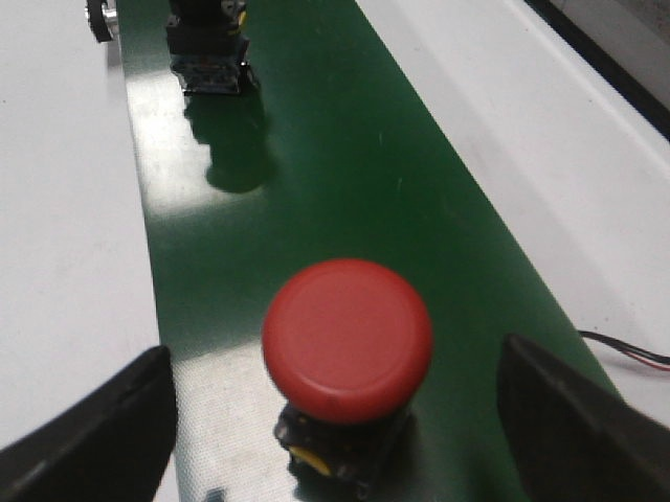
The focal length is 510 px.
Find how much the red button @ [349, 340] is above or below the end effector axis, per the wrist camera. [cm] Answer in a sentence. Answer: That's 0.8 centimeters up, gripper frame.
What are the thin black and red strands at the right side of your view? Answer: Electrical wires
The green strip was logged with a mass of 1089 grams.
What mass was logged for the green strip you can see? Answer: 1089 grams
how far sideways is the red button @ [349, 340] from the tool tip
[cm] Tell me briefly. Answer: Maybe 0.1 centimeters to the right.
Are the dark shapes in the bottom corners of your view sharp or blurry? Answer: Blurry and out of focus
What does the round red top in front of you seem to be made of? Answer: It seems to be made of smooth plastic.
